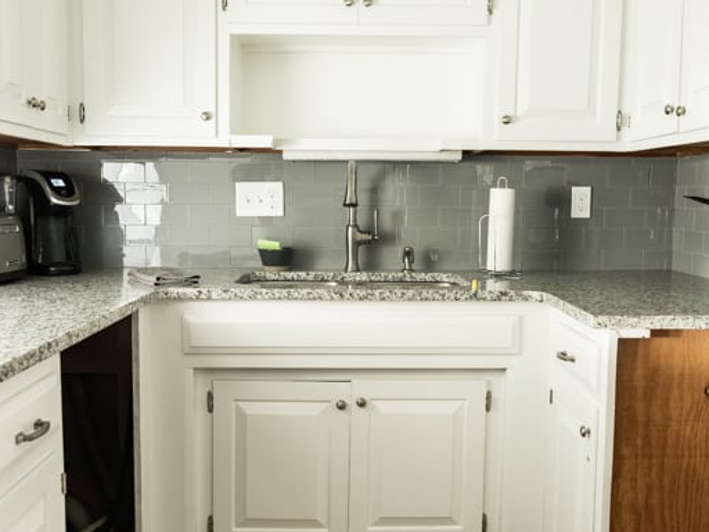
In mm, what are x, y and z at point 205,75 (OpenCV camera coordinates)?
(-491, -629, 2244)

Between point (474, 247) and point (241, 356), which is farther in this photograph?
point (474, 247)

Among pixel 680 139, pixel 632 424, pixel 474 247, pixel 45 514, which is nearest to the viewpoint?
pixel 45 514

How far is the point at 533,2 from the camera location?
223cm

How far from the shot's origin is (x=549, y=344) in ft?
6.59

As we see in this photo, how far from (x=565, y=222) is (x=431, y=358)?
930 millimetres

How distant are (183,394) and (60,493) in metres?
0.60

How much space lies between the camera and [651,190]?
2.60 metres

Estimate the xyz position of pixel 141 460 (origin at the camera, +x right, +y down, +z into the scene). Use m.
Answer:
(-0.61, 0.56, 1.98)

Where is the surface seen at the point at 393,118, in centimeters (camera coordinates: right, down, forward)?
(15, -55, 254)

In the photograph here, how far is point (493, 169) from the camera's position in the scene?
8.43ft

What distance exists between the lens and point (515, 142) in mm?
2291

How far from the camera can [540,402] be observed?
2.03 m

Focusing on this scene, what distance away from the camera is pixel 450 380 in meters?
2.04

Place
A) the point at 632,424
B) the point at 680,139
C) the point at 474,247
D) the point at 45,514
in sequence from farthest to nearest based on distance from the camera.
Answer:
the point at 474,247 → the point at 680,139 → the point at 632,424 → the point at 45,514

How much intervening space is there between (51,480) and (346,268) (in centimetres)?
134

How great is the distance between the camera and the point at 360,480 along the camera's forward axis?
6.77ft

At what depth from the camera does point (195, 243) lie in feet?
8.39

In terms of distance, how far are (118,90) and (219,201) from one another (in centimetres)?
53

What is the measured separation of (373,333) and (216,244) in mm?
845

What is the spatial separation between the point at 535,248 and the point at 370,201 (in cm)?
66

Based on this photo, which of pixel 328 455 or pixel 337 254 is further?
pixel 337 254

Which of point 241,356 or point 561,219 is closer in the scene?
point 241,356
